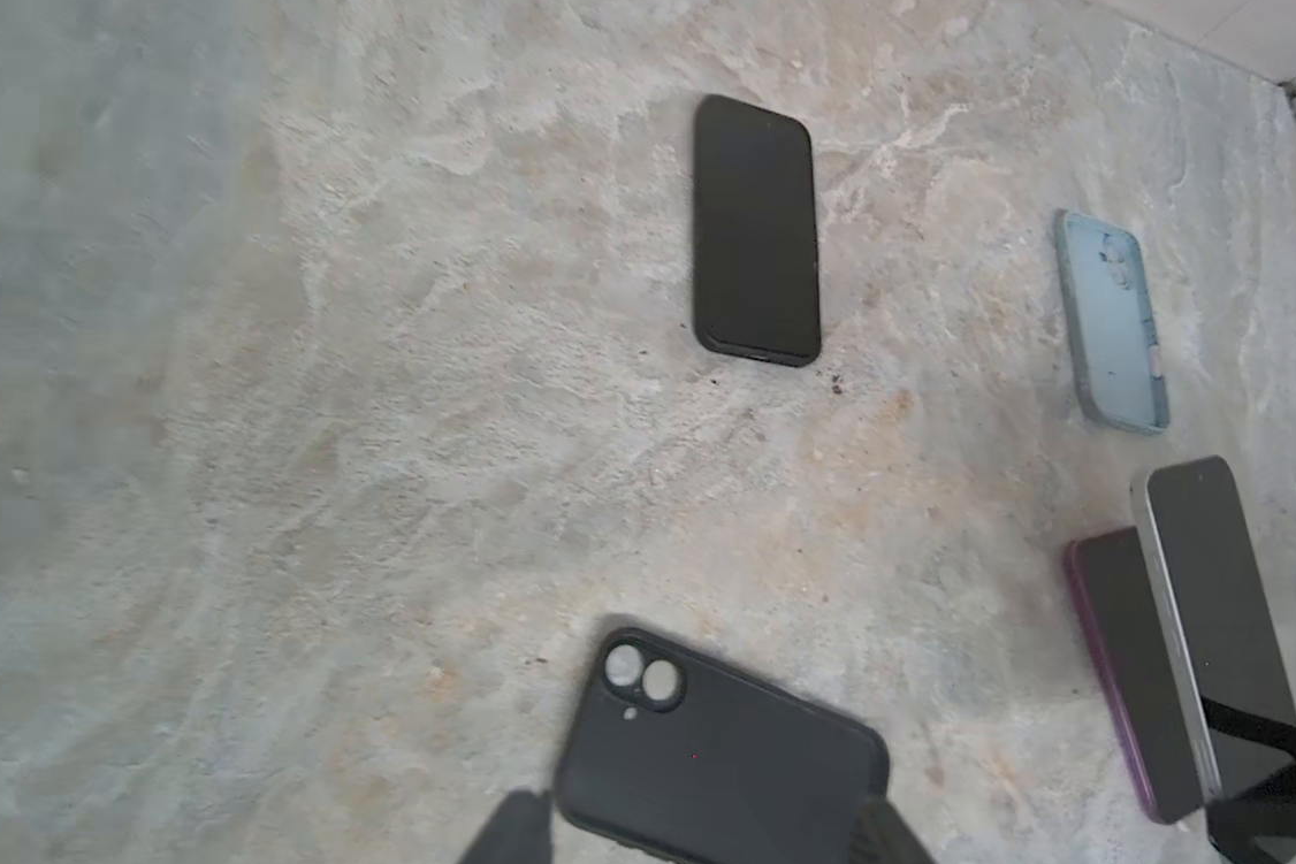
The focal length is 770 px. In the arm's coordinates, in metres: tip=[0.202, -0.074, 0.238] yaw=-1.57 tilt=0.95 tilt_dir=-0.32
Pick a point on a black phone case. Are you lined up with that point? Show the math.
Black phone case: at (727, 782)
Going straight down, the gripper lands at: (436, 782)
Gap right in the image ≈ 0.121 m
Gap up in the image ≈ -0.003 m
Image right, in the arm's axes = (cos(yaw), sin(yaw)) = (cos(-1.57), sin(-1.57)) = (0.001, -1.000)
Image up, in the arm's axes = (-sin(yaw), cos(yaw)) = (1.000, 0.001)
Move = gap right × image right + gap up × image up = 0.121 × (0.001, -1.000) + (-0.003) × (1.000, 0.001) = (-0.003, -0.121) m
Target = tip + move = (0.202, -0.074) + (-0.003, -0.121) = (0.199, -0.195) m
Distance to move = √((-0.003)² + (-0.121)²) = 0.121 m
Lined up (within 0.02 m)? 0.121 ≥ 0.02, so no
